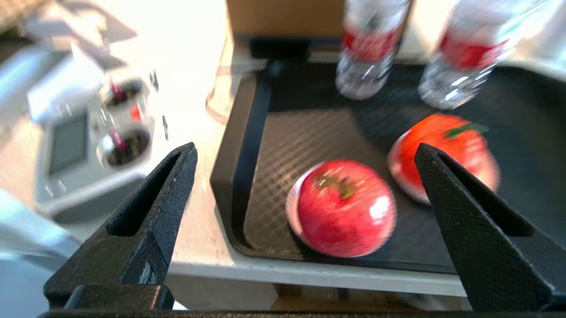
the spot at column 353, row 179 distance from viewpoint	9.6 inches
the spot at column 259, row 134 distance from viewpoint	14.1 inches
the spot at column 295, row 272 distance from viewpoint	10.7 inches
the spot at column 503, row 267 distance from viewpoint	2.8 inches
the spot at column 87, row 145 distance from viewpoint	11.8 inches
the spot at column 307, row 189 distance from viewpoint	9.9 inches
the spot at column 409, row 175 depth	11.3 inches
